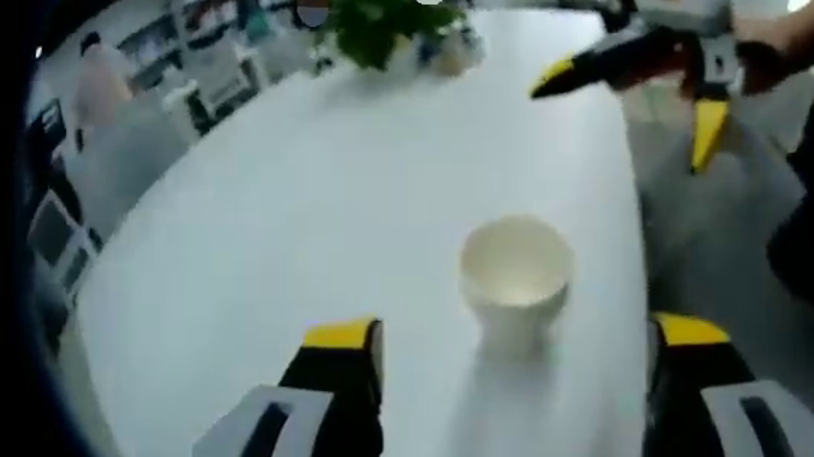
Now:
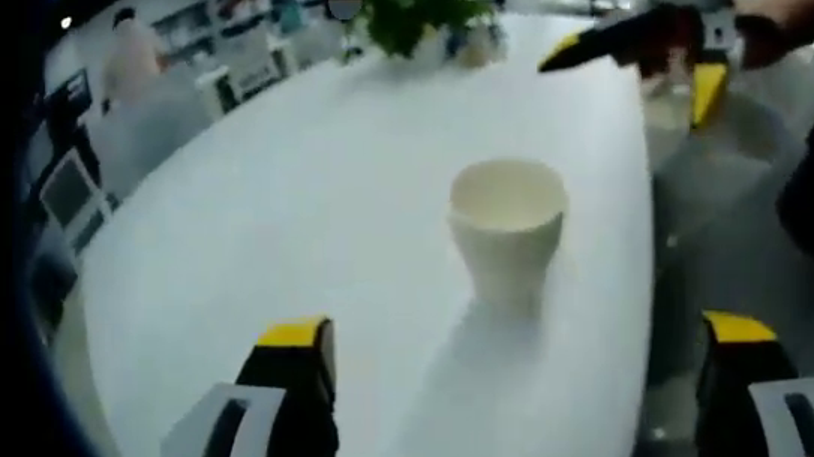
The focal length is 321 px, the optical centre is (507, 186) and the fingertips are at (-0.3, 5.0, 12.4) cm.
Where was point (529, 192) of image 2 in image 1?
[535, 255]
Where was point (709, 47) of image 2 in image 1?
[710, 79]
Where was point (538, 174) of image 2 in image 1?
[543, 236]
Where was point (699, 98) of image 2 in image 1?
[699, 140]
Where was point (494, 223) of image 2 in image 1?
[505, 291]
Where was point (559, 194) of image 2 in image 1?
[565, 254]
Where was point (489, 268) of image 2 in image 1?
[501, 327]
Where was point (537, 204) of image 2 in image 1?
[544, 267]
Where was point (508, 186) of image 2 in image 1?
[515, 249]
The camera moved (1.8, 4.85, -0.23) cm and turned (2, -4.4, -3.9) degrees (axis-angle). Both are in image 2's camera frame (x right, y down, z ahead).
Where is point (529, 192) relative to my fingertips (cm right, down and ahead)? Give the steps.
In image 1: (535, 255)
Lens distortion: small
Without the rotation = (535, 255) rotated by (-2, 4.4, 3.9) degrees = (555, 270)
Shift in y = 270 − 192 = 78 px
Pixels from centre = 270 − 186 = 84 px
Depth = (focal length × move down − pixels from centre × move ahead) ÷ shift = (321 × 4.85 − 84 × (-0.23)) ÷ 78 = (1556.85 − (-19.32)) ÷ 78 = 1576.17 ÷ 78 = 20.2 cm
Right of the camera = (x − centre x) × depth ÷ focal length = (529 − 507) × 20.2 ÷ 321 = 1.4 cm
Down from the camera = (y − centre y) × depth ÷ focal length = (192 − 186) × 20.2 ÷ 321 = 0.4 cm
From the fingertips = (right, down, depth) − fingertips = (1.4, 0.4, 20.2) − (-0.3, 5.0, 12.4) = (1.7, -4.6, 7.8) cm
Would the fingertips close on that exact spot? no
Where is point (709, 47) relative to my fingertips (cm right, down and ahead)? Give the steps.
In image 1: (710, 79)
Lens distortion: too large to triangulate
Estimated depth ≈ 17.7 cm
Right of the camera ≈ 14.3 cm
Down from the camera ≈ -9.8 cm
From the fingertips = (right, down, depth) − fingertips = (14.3, -9.8, 17.7) − (-0.3, 5.0, 12.4) = (14.6, -14.8, 5.3) cm
Would the fingertips close on that exact spot? no
